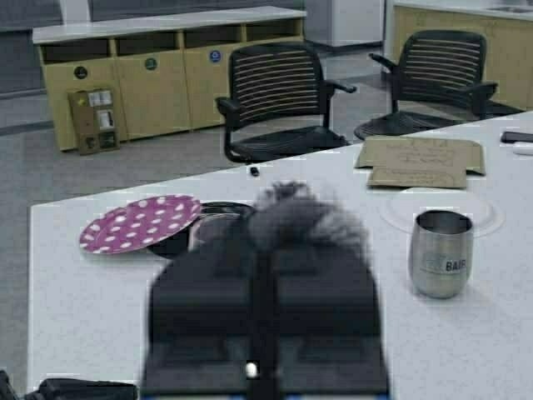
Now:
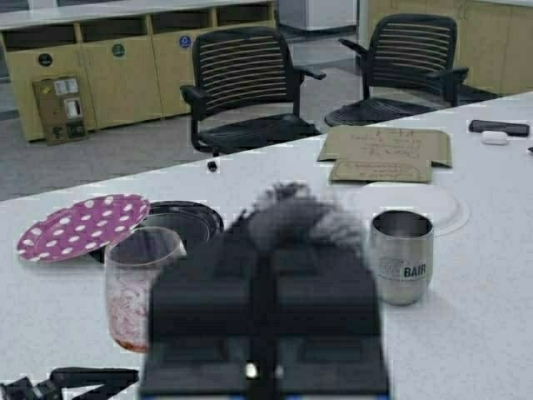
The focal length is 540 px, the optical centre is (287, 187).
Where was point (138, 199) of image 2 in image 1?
[189, 199]
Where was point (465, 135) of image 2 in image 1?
[498, 146]
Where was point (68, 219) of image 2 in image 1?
[124, 217]
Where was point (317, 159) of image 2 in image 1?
[356, 166]
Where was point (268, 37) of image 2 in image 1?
[301, 52]
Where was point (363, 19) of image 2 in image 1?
[390, 35]
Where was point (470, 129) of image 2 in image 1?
[503, 140]
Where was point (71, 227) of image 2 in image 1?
[127, 225]
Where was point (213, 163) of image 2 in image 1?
[255, 169]
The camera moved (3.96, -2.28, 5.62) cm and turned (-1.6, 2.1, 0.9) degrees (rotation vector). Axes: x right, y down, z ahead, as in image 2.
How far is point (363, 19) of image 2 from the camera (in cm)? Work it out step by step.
Match in image 1: (390, 35)
Lens distortion: small
Corrected for the turn = (390, 35) rotated by (1.6, -2.1, -0.9) degrees = (368, 18)
Shift in x = 368 - 363 = 5 px, too small to triangulate
Estimated depth ≈ 513.9 cm
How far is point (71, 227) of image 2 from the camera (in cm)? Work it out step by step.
Match in image 1: (127, 225)
Lens distortion: small
Corrected for the turn = (127, 225) rotated by (1.6, -2.1, -0.9) degrees = (106, 213)
Shift in x = 106 - 71 = 35 px
Pixels from centre = 106 - 287 = -181 px
Depth = (focal length · move right - pixels from centre · move ahead) / shift = (540 · 3.96 - (-181) · 5.62) / 35 = (2138.4 - (-1017.22)) / 35 = 3155.62 / 35 = 90.2 cm
